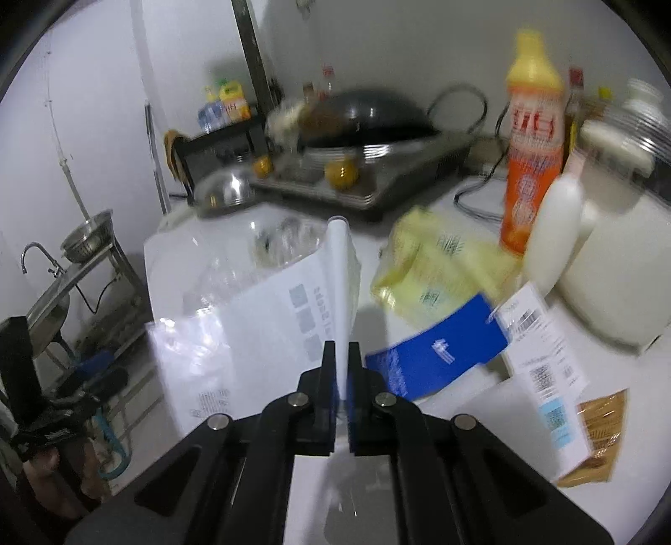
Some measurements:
From the orange bottle at (531, 159) to the white countertop at (453, 403) it is 19 cm.
The Euclidean distance from the blue card at (440, 348) to the yellow packet at (436, 268) measures 6 cm.
The segment joining the surface at (486, 181) and the surface at (362, 132) has a length of 25 cm.
Looking through the camera, the blue card at (440, 348) is about 16 cm away.
Of the two, the surface at (486, 181) and the yellow packet at (436, 268), the farther is the surface at (486, 181).
Of the two, the surface at (362, 132) and the orange bottle at (531, 159), the farther is the surface at (362, 132).
